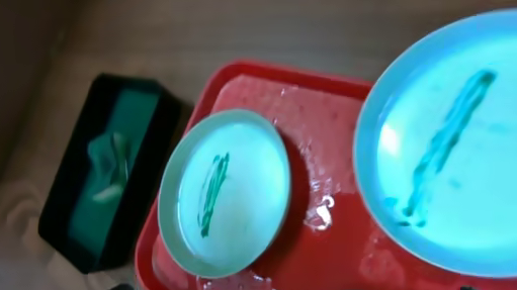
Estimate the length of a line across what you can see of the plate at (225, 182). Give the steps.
True size ≈ 18.5 cm
Edge pixels: (209, 277), (240, 110)
Size in pixels = √((240 − 209)² + (277 − 110)²) = 170 px
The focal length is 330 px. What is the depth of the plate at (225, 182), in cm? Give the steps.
Distance = focal length × true size ÷ size in pixels = 330 × 18.5 ÷ 170 = 35.9 cm
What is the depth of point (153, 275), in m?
0.394
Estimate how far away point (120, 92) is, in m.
0.518
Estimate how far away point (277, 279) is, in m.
0.314
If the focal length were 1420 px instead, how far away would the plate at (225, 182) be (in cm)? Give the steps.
Distance = focal length × true size ÷ size in pixels = 1420 × 18.5 ÷ 170 = 154.5 cm
